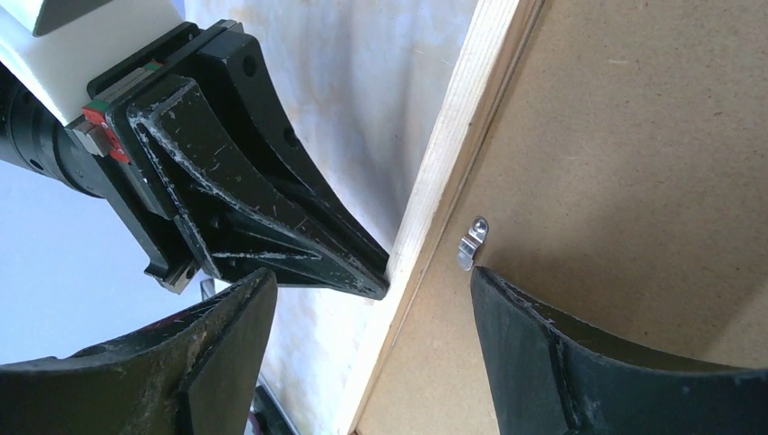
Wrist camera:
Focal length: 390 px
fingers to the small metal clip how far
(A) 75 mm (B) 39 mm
(B) 39 mm

